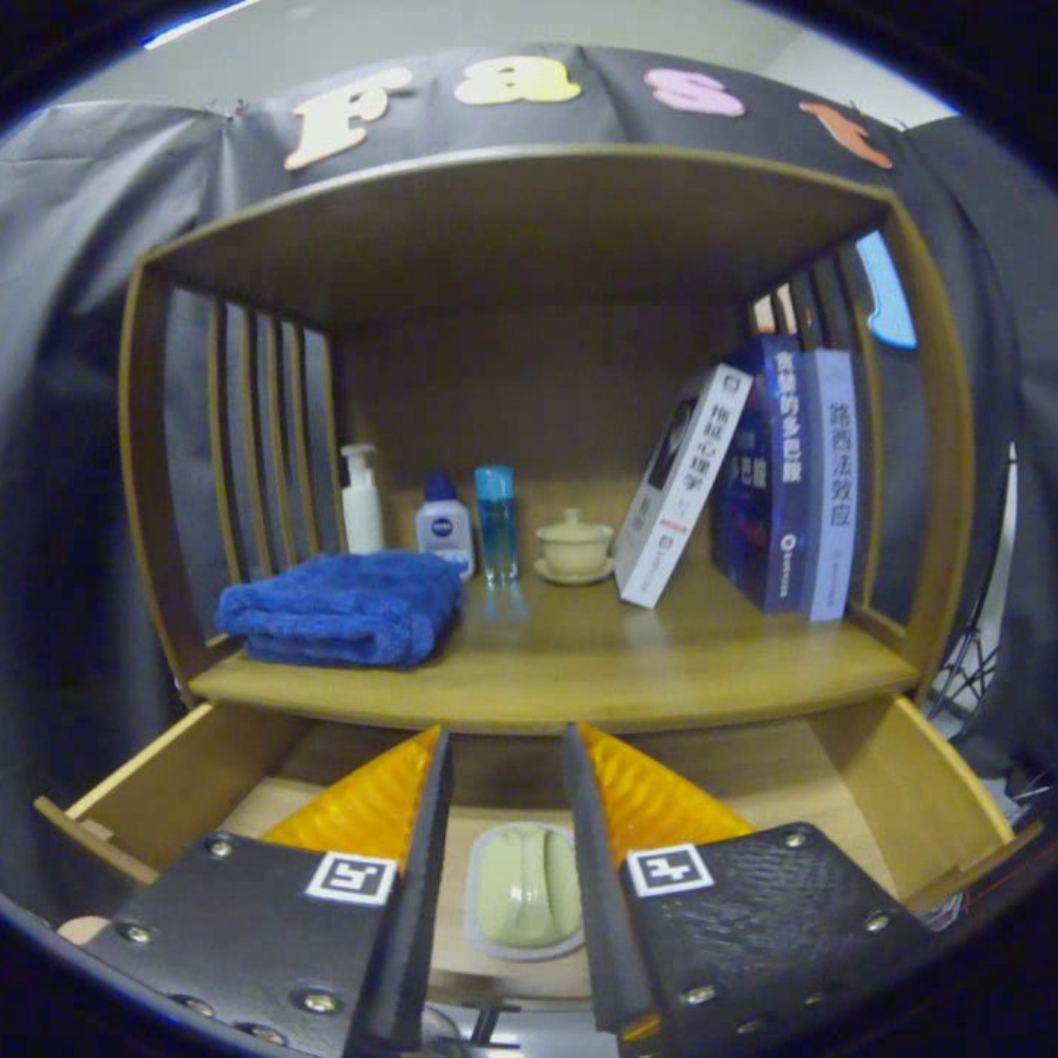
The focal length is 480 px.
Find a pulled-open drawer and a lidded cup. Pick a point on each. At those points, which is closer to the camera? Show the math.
Pulled-open drawer: at (174, 794), depth ~ 24.0 cm
Lidded cup: at (572, 545), depth ~ 47.9 cm
Compare the depths: 24.0 < 47.9
Closer: pulled-open drawer
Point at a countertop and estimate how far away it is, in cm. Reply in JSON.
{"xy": [585, 661], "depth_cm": 33.2}
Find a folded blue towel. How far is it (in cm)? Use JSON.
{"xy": [343, 607], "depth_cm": 32.8}
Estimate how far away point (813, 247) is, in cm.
26.9
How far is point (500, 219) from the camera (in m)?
0.286
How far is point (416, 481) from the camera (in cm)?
60.1
